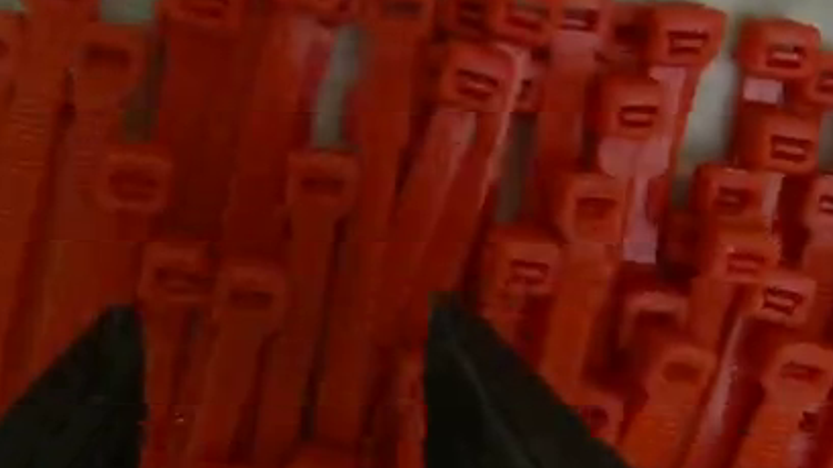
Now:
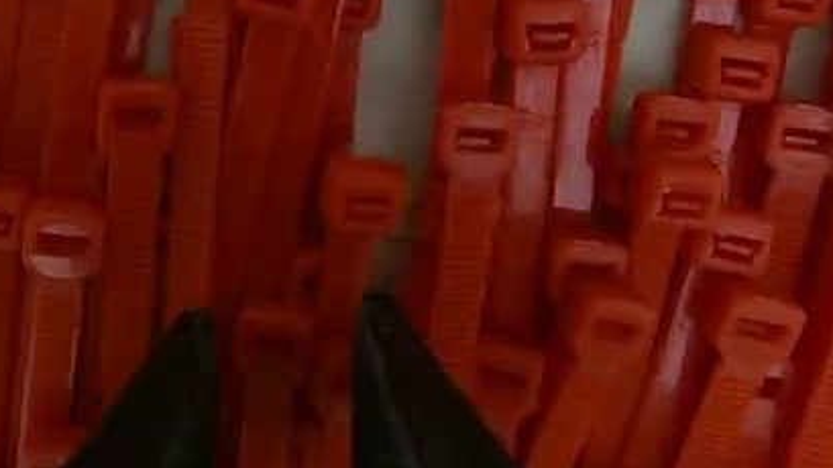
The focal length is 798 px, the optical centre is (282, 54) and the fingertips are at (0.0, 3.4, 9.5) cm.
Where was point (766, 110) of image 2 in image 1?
[806, 181]
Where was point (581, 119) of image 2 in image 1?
[643, 183]
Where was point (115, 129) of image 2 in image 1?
[302, 198]
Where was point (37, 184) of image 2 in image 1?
[218, 246]
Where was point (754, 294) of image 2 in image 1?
[798, 340]
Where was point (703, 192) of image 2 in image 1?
[760, 253]
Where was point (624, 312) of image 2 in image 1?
[690, 356]
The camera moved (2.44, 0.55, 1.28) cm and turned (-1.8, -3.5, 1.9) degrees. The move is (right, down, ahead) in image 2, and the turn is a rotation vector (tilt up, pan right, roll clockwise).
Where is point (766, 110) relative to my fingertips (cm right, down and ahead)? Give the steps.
Same point in image 1: (806, 181)
Lens distortion: small
Corrected for the turn = (806, 181) rotated by (1.8, 3.5, -1.9) degrees = (880, 141)
Shift in x = 880 - 766 = 114 px
Pixels from centre = 880 - 282 = 598 px
Depth = (focal length * move right - pixels from centre * move ahead) / shift = (798 * 2.44 - 598 * 1.28) / 114 = (1947.12 - 765.44) / 114 = 1181.68 / 114 = 10.4 cm
Right of the camera = (x - centre x) * depth / focal length = (766 - 282) * 10.4 / 798 = 6.3 cm
Down from the camera = (y - centre y) * depth / focal length = (110 - 54) * 10.4 / 798 = 0.7 cm
Offset = (right, down, depth) - fingertips = (6.3, 0.7, 10.4) - (0.0, 3.4, 9.5) = (6.3, -2.7, 0.9) cm
Is that point where the fingertips would close? no
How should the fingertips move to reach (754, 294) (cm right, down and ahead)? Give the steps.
Same point in image 1: (798, 340)
Lens distortion: small
Corrected for the turn = (798, 340) rotated by (1.8, 3.5, -1.9) degrees = (873, 305)
Shift in x = 873 - 754 = 119 px
Pixels from centre = 873 - 282 = 591 px
Depth = (focal length * move right - pixels from centre * move ahead) / shift = (798 * 2.44 - 591 * 1.28) / 119 = (1947.12 - 756.48) / 119 = 1190.64 / 119 = 10.0 cm
Right of the camera = (x - centre x) * depth / focal length = (754 - 282) * 10.0 / 798 = 5.9 cm
Down from the camera = (y - centre y) * depth / focal length = (294 - 54) * 10.0 / 798 = 3.0 cm
Offset = (right, down, depth) - fingertips = (5.9, 3.0, 10.0) - (0.0, 3.4, 9.5) = (5.9, -0.4, 0.5) cm
Is that point where the fingertips would close? no
